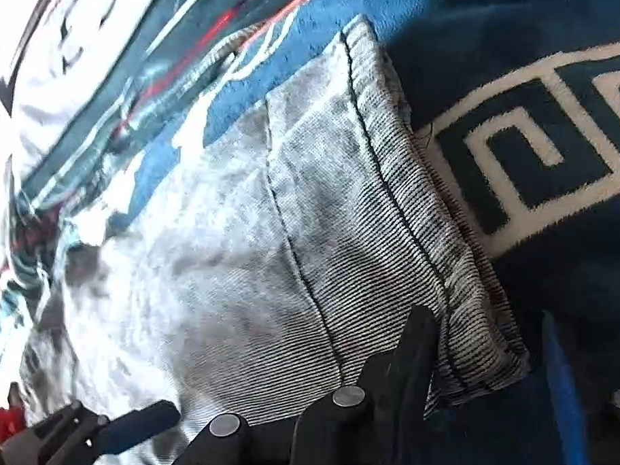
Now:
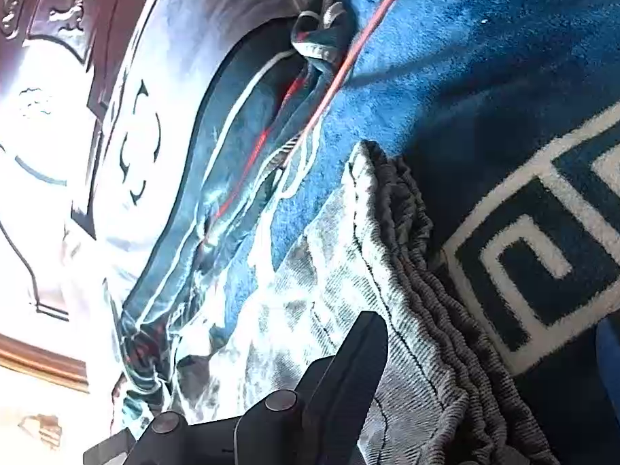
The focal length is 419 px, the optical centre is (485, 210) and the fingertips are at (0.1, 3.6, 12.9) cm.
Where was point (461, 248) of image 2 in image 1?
[445, 131]
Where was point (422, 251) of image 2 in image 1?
[410, 123]
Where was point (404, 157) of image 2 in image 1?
[390, 48]
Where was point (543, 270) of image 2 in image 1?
[534, 157]
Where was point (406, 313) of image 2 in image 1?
[409, 160]
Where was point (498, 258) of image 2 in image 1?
[486, 141]
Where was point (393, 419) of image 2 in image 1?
[332, 298]
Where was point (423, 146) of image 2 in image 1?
[415, 40]
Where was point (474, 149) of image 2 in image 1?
[478, 45]
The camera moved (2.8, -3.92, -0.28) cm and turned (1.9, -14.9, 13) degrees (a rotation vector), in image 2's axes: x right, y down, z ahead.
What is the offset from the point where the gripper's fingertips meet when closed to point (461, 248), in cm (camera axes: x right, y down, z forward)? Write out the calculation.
Match in image 1: (445, 131)
Lens distortion: small
Without the rotation = (445, 131) rotated by (-1.9, 14.9, -13) degrees = (538, 144)
Disparity in y = 144 - 248 = -104 px
Pixels from centre = 144 - 210 = -66 px
Depth = (focal length * move down - pixels from centre * move ahead) / disparity = (419 * (-3.92) - (-66) * (-0.28)) / (-104) = (-1642.48 - 18.48) / (-104) = -1660.96 / (-104) = 16.0 cm
Right of the camera = (x - centre x) * depth / focal length = (461 - 485) * 16.0 / 419 = -0.9 cm
Down from the camera = (y - centre y) * depth / focal length = (248 - 210) * 16.0 / 419 = 1.5 cm
From the fingertips = (right, down, depth) - fingertips = (-0.9, 1.5, 16.0) - (0.1, 3.6, 12.9) = (-1.0, -2.1, 3.1) cm
Between the fingers? no
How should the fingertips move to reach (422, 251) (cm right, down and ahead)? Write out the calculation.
Match in image 1: (410, 123)
Lens distortion: small
Without the rotation = (410, 123) rotated by (-1.9, 14.9, -13) degrees = (503, 145)
Disparity in y = 145 - 251 = -106 px
Pixels from centre = 145 - 210 = -65 px
Depth = (focal length * move down - pixels from centre * move ahead) / disparity = (419 * (-3.92) - (-65) * (-0.28)) / (-106) = (-1642.48 - 18.2) / (-106) = -1660.68 / (-106) = 15.7 cm
Right of the camera = (x - centre x) * depth / focal length = (422 - 485) * 15.7 / 419 = -2.4 cm
Down from the camera = (y - centre y) * depth / focal length = (251 - 210) * 15.7 / 419 = 1.5 cm
From the fingertips = (right, down, depth) - fingertips = (-2.4, 1.5, 15.7) - (0.1, 3.6, 12.9) = (-2.5, -2.1, 2.8) cm
Between the fingers? no
